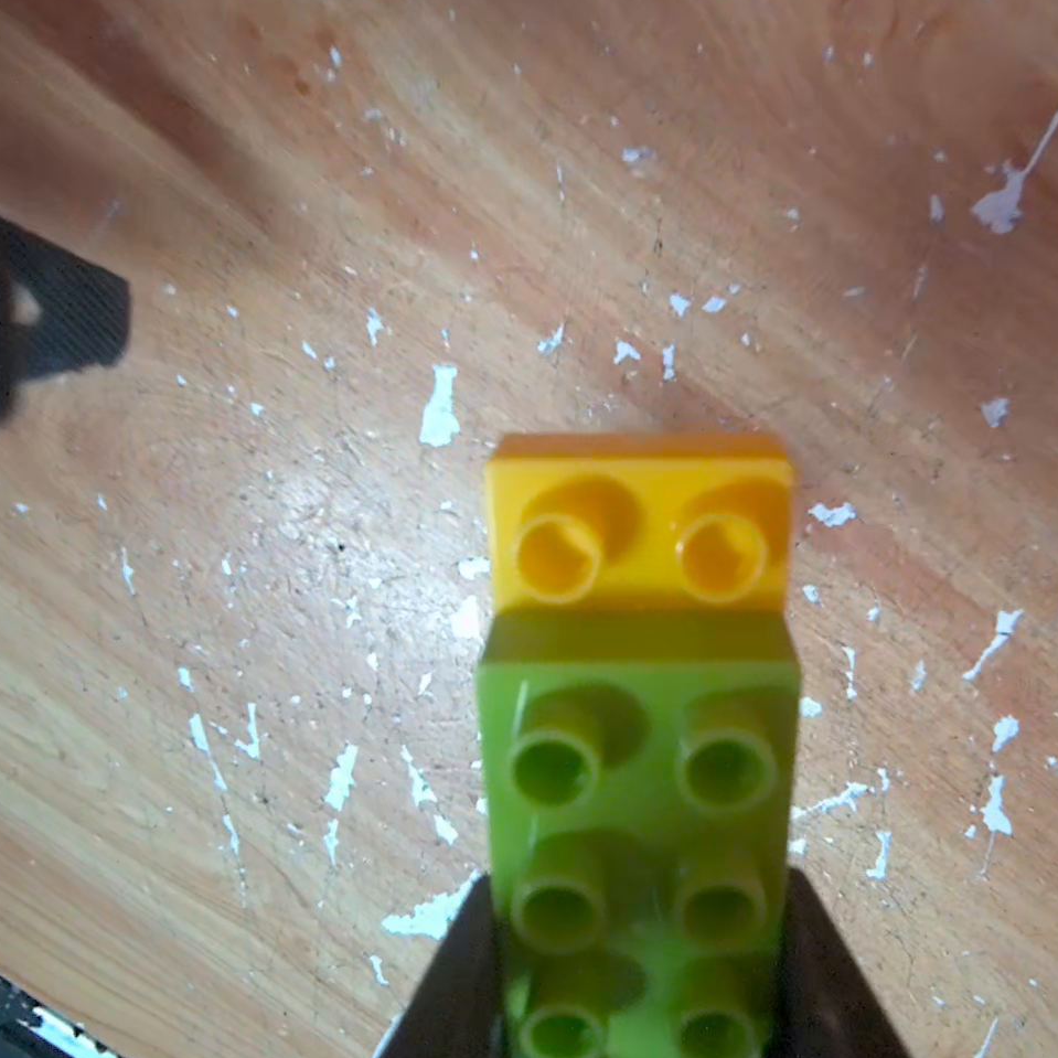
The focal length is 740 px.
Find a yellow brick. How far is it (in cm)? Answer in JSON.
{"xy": [630, 522], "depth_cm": 7.5}
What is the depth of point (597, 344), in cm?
18.1
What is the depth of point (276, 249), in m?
0.18
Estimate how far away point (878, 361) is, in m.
0.18
